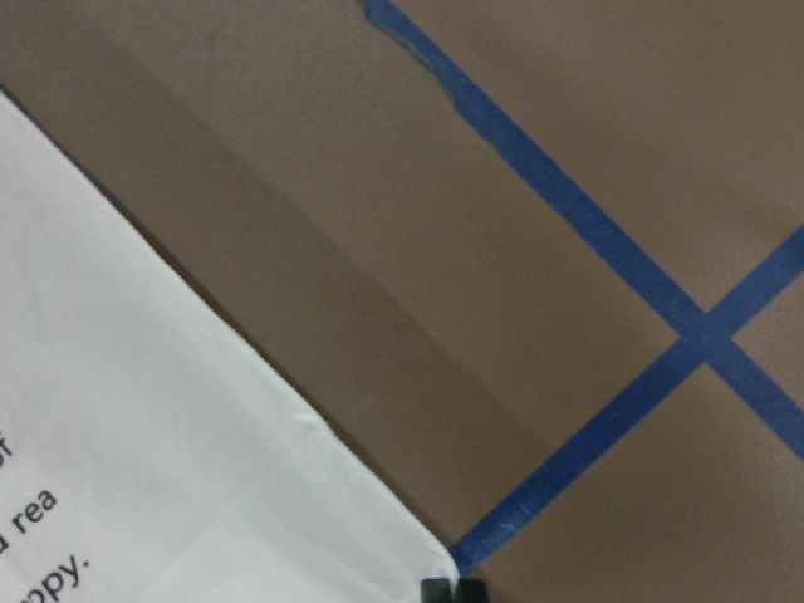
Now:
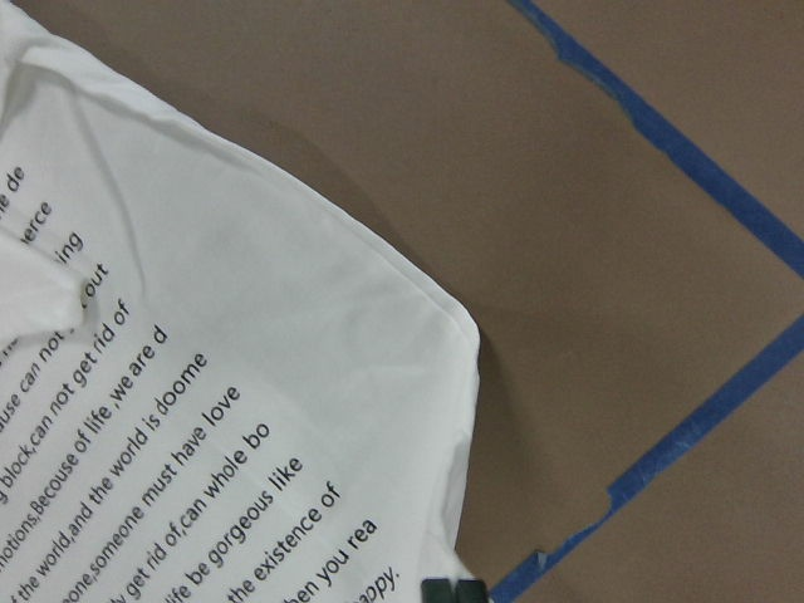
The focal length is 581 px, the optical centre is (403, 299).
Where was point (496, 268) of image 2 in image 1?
[280, 283]
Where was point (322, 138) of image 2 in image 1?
[64, 101]
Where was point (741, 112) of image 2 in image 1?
[584, 100]
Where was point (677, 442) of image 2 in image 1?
[501, 524]
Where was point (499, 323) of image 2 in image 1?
[281, 357]
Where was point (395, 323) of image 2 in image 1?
[141, 351]
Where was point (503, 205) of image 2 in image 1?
[291, 201]
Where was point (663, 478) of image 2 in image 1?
[483, 572]
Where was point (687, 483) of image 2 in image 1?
[513, 579]
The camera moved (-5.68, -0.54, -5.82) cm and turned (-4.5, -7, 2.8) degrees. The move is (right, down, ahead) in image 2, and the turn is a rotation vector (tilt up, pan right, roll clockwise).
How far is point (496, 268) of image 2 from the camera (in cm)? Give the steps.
Match in image 1: (280, 283)
Lens distortion: small
Without the rotation = (280, 283) rotated by (4.5, 7, -2.8) degrees = (351, 242)
Shift in x = 351 - 496 = -145 px
Pixels from centre = 351 - 403 = -52 px
Depth = (focal length * move right - pixels from centre * move ahead) / shift = (581 * (-5.68) - (-52) * (-5.82)) / (-145) = (-3300.08 - 302.64) / (-145) = -3602.72 / (-145) = 24.8 cm
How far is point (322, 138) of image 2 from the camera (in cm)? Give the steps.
Match in image 1: (64, 101)
Lens distortion: small
Without the rotation = (64, 101) rotated by (4.5, 7, -2.8) degrees = (136, 78)
Shift in x = 136 - 322 = -186 px
Pixels from centre = 136 - 403 = -267 px
Depth = (focal length * move right - pixels from centre * move ahead) / shift = (581 * (-5.68) - (-267) * (-5.82)) / (-186) = (-3300.08 - 1553.94) / (-186) = -4854.02 / (-186) = 26.1 cm
